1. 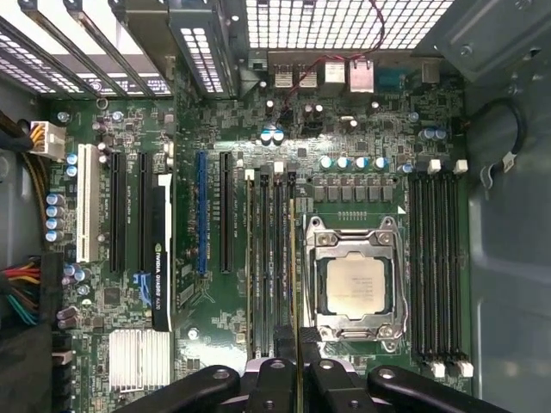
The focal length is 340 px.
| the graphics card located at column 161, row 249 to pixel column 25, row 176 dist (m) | 0.135 |
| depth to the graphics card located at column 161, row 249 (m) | 0.189 |
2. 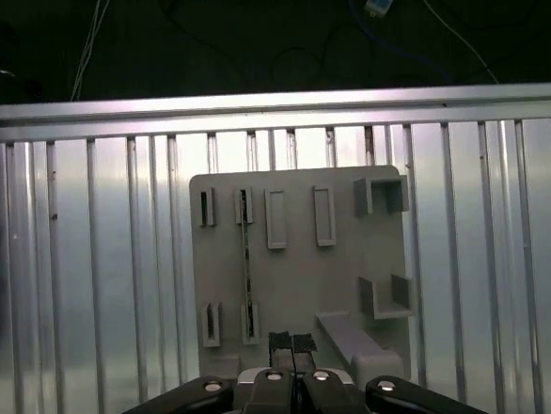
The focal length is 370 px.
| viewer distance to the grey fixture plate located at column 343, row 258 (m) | 0.366 |
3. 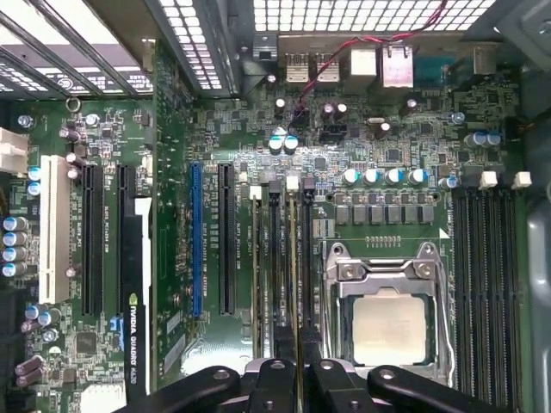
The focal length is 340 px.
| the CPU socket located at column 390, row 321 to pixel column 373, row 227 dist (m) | 0.057 |
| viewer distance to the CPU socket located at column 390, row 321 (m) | 0.201 |
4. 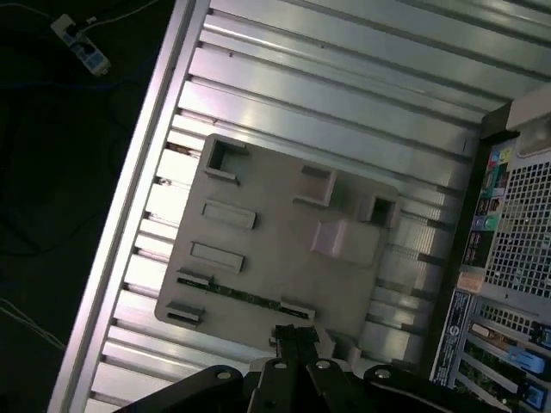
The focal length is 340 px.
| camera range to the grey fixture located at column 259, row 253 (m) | 0.361 |
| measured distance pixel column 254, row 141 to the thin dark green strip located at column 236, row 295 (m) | 0.167 |
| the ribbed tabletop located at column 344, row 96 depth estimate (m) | 0.379 |
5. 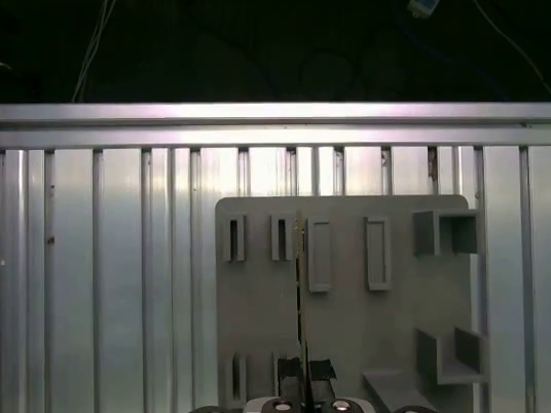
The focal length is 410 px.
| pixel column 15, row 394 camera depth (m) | 0.323 |
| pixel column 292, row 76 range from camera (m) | 1.196 |
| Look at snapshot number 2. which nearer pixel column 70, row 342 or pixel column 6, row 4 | pixel column 70, row 342 |
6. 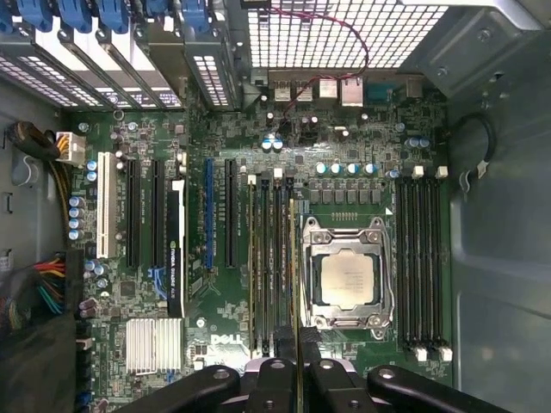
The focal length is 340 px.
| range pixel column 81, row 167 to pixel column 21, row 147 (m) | 0.059 |
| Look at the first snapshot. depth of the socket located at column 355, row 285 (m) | 0.252 |
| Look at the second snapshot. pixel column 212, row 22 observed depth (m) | 1.205 |
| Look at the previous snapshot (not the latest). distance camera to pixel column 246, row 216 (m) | 0.328 |
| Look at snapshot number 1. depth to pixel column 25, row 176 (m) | 0.241 |
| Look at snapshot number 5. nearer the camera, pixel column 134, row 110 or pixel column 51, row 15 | pixel column 134, row 110 |
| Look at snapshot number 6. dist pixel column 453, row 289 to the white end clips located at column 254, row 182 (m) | 0.191 |
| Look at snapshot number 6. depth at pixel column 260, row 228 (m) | 0.286 |
